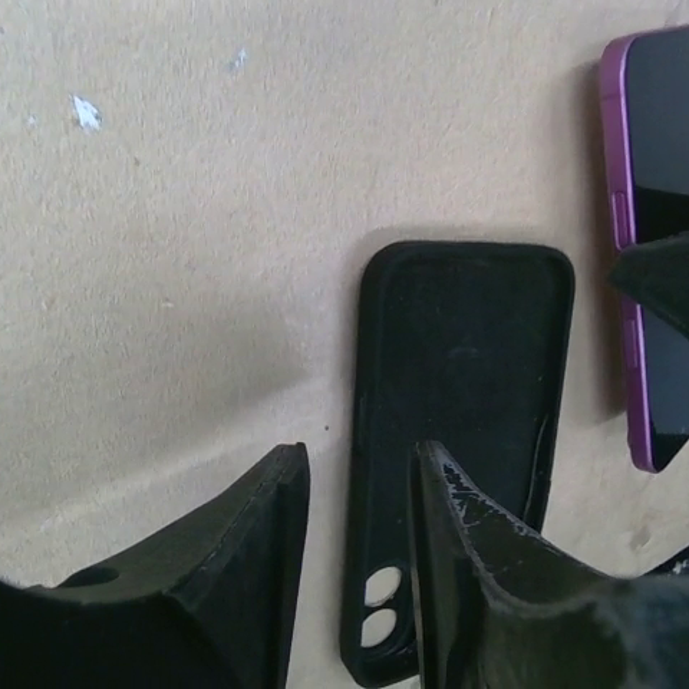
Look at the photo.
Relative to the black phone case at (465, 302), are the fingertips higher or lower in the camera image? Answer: Lower.
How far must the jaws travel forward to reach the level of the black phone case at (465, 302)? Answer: ~60 millimetres.
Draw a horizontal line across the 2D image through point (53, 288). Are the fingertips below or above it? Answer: Below.
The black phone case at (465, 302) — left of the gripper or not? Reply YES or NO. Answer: NO.
